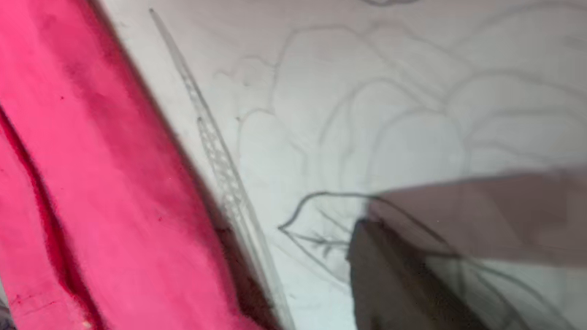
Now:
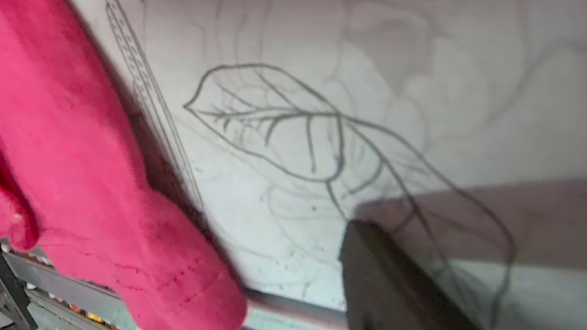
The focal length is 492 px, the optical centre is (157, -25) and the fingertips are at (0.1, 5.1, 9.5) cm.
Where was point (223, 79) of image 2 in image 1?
[324, 206]
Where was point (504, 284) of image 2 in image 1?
out of view
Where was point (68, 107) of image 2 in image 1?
[156, 219]
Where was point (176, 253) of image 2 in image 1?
out of view
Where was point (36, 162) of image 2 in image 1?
[111, 268]
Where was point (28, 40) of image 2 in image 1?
[117, 148]
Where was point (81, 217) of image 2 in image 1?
out of view
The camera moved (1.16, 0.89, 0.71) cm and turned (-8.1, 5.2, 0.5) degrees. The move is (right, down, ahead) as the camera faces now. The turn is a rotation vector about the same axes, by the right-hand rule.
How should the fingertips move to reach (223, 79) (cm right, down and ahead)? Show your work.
Match in image 1: (324, 206)
Lens distortion: small
Corrected for the turn = (324, 206) rotated by (8.1, -5.2, -0.5) degrees = (270, 120)
Disparity in x = 270 − 223 = 47 px
Pixels from centre = 270 − 157 = 113 px
Depth = (focal length × move right − pixels from centre × move ahead) ÷ disparity = (492 × 1.16 − 113 × 0.71) ÷ 47 = (570.72 − 80.23) ÷ 47 = 490.49 ÷ 47 = 10.4 cm
Right of the camera = (x − centre x) × depth ÷ focal length = (223 − 157) × 10.4 ÷ 492 = 1.4 cm
Down from the camera = (y − centre y) × depth ÷ focal length = (79 − (-25)) × 10.4 ÷ 492 = 2.2 cm
From the fingertips = (right, down, depth) − fingertips = (1.4, 2.2, 10.4) − (0.1, 5.1, 9.5) = (1.3, -2.9, 0.9) cm
Would the fingertips close on that exact spot? no
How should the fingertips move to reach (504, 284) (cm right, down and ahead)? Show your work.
Match in image 1: out of view, so can't triangulate
Depth by eye ≈ 7.9 cm
Right of the camera ≈ 5.6 cm
Down from the camera ≈ 4.6 cm
From the fingertips = (right, down, depth) − fingertips = (5.6, 4.6, 7.9) − (0.1, 5.1, 9.5) = (5.5, -0.5, -1.6) cm
Would the fingertips close on that exact spot? no
